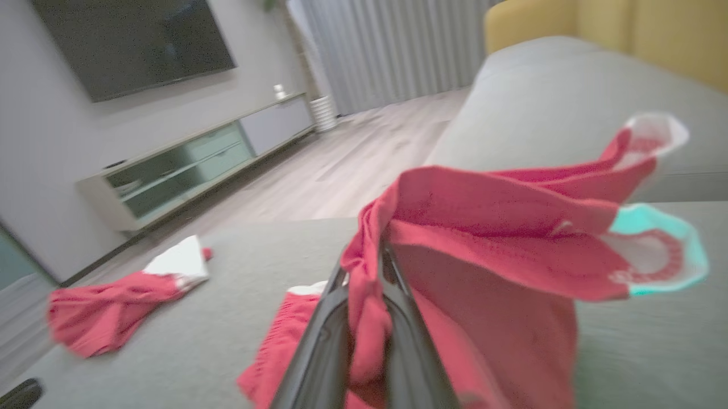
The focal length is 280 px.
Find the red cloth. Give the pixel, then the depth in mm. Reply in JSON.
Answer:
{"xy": [483, 226], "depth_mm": 121}

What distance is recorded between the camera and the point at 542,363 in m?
0.133

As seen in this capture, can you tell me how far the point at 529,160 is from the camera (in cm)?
45.2

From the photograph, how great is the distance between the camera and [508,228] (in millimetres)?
120

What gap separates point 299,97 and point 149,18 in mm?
1271

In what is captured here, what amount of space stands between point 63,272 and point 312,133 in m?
2.514

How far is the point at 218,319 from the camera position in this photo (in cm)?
29.5

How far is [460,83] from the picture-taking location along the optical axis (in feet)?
10.474

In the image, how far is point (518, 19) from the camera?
202.5 cm

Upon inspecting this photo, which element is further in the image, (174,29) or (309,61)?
(309,61)

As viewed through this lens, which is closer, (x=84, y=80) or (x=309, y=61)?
(x=84, y=80)

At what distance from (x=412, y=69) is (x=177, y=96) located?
2.498 m

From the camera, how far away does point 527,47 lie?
159.0 cm

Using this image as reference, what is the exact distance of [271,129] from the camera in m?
2.475

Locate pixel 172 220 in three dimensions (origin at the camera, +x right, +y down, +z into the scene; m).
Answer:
(-1.435, -0.052, 2.071)

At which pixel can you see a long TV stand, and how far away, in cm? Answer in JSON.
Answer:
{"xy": [188, 165], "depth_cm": 191.9}

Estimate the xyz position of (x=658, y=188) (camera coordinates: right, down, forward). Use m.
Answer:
(0.382, -0.051, 0.348)

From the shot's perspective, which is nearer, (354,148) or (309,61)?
(354,148)

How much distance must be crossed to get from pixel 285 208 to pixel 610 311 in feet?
5.140
